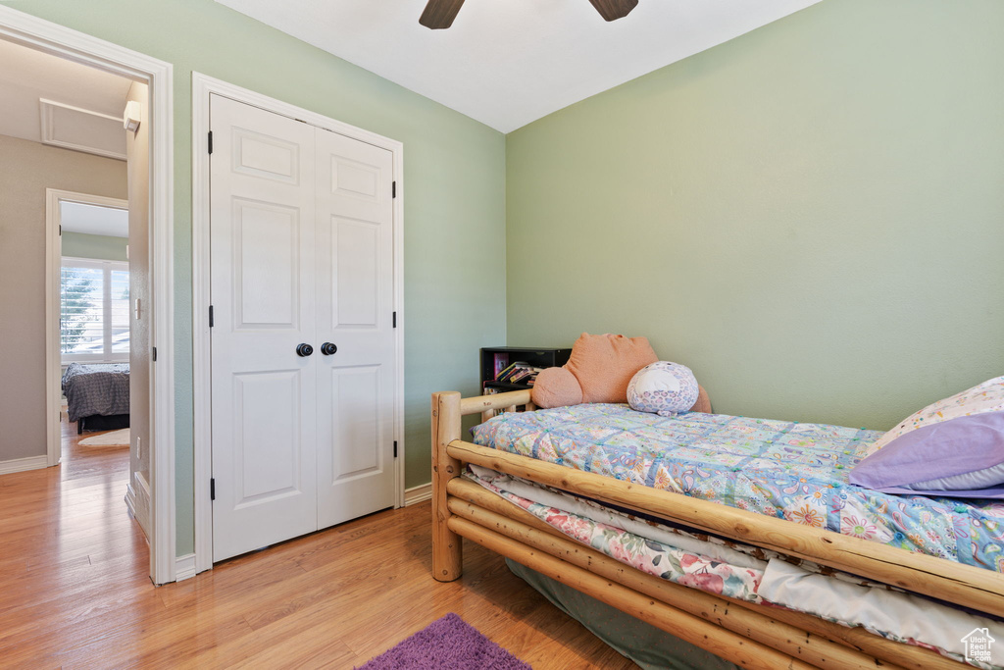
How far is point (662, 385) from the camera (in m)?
2.16
